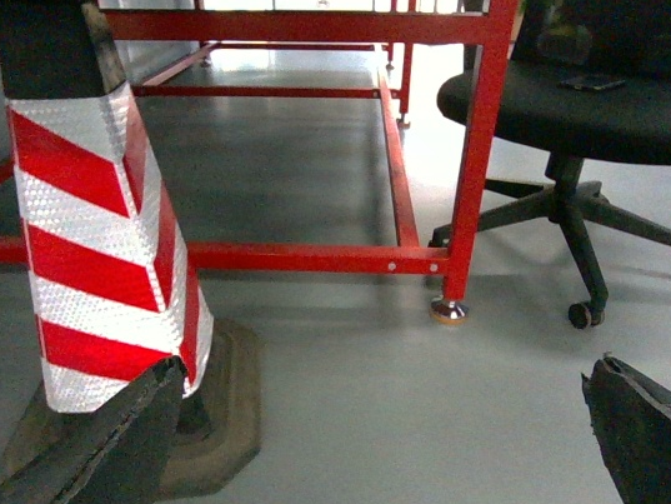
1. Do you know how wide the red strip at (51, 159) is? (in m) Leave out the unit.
0.05
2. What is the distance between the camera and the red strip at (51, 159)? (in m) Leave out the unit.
0.56
